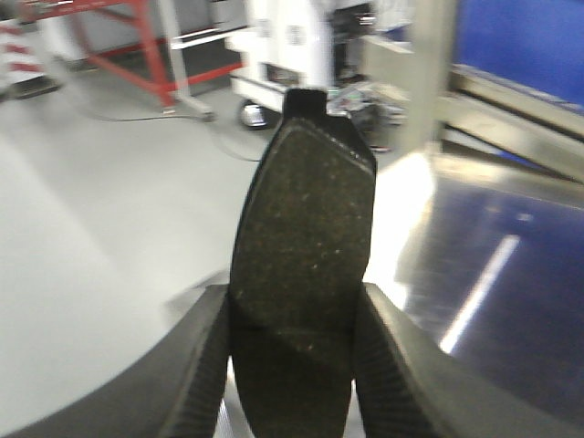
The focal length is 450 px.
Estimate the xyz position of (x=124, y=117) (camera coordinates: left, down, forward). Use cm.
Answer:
(111.2, -58.2, 302.6)

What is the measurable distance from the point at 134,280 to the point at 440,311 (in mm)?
1480

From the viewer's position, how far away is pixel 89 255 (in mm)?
1844

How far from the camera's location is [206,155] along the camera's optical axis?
2.52 metres

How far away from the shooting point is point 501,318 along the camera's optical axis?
42.4 cm

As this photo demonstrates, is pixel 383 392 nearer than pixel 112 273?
Yes

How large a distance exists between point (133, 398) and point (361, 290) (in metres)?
0.06

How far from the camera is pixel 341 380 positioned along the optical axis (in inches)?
4.75

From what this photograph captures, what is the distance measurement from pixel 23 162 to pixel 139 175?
29.24 inches

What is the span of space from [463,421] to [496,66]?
32.48 inches

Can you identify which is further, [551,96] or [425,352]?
[551,96]

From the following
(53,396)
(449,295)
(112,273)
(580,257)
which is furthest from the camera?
(112,273)

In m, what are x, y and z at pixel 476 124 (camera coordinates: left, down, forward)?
(-0.287, -0.123, 0.699)

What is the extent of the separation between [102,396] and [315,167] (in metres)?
0.07

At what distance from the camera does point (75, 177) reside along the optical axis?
2393 mm

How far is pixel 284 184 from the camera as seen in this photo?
0.11 metres

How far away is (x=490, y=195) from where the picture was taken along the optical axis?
60.4cm

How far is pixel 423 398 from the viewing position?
0.227 ft

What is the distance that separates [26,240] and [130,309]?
727 mm

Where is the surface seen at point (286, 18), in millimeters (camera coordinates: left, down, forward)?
(22, -848, 2066)

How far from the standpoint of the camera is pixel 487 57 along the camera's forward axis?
2.549ft

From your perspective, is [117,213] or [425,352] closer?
[425,352]

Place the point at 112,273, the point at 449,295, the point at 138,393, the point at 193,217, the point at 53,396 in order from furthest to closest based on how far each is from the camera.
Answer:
1. the point at 193,217
2. the point at 112,273
3. the point at 53,396
4. the point at 449,295
5. the point at 138,393
